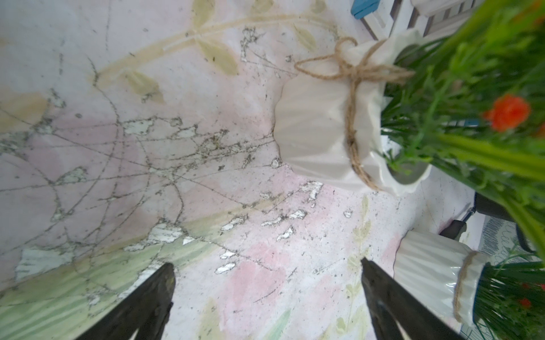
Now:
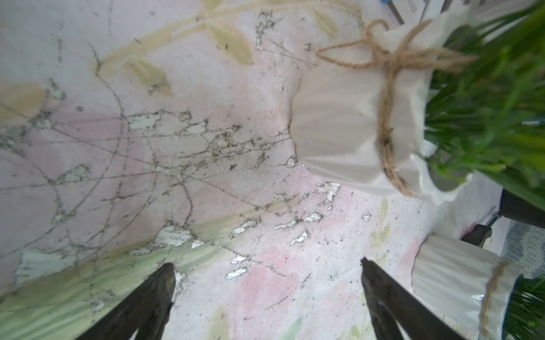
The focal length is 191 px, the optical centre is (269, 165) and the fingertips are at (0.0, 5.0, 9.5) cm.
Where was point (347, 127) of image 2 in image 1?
[321, 130]
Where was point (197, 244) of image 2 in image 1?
[188, 240]
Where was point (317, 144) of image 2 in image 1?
[299, 146]
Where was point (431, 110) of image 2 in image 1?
[387, 114]
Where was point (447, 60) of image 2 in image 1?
[394, 75]
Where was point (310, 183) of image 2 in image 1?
[293, 183]
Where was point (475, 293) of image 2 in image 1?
[449, 281]
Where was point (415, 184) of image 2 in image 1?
[377, 177]
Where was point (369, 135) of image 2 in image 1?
[338, 136]
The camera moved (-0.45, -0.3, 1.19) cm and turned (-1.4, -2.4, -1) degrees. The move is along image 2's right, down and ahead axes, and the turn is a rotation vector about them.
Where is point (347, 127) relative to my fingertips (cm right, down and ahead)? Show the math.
In image 1: (321, 130)
Lens distortion: small
Without the rotation = (321, 130) rotated by (1.4, 2.4, 1) degrees = (331, 126)
Parallax in x = 331 - 347 = -16 px
Pixels from centre = 331 - 269 = 62 px
Depth = (focal length × move right - pixels from centre × move ahead) / parallax = (191 × (-0.45) - 62 × 1.19) / (-16) = (-85.95 - 73.78) / (-16) = -159.73 / (-16) = 10.0 cm
Right of the camera = (x - centre x) × depth / focal length = (347 - 269) × 10.0 / 191 = 4.1 cm
Down from the camera = (y - centre y) × depth / focal length = (127 - 165) × 10.0 / 191 = -2.0 cm
Offset = (right, down, depth) - fingertips = (4.1, -2.0, 10.0) - (0.0, 5.0, 9.5) = (4.1, -7.0, 0.5) cm
Between the fingers? no
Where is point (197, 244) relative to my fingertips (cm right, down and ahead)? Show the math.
In image 1: (188, 240)
Lens distortion: small
Without the rotation = (188, 240) rotated by (1.4, 2.4, 1) degrees = (197, 232)
Parallax in y = 232 - 244 = -12 px
Pixels from centre = 232 - 165 = 67 px
Depth = (focal length × move down - pixels from centre × move ahead) / parallax = (191 × (-0.3) - 67 × 1.19) / (-12) = (-57.3 - 79.73) / (-12) = -137.03 / (-12) = 11.4 cm
Right of the camera ≈ -4.2 cm
Down from the camera ≈ 4.4 cm
Offset = (right, down, depth) - fingertips = (-4.2, 4.4, 11.4) - (0.0, 5.0, 9.5) = (-4.2, -0.6, 1.9) cm
Between the fingers? no
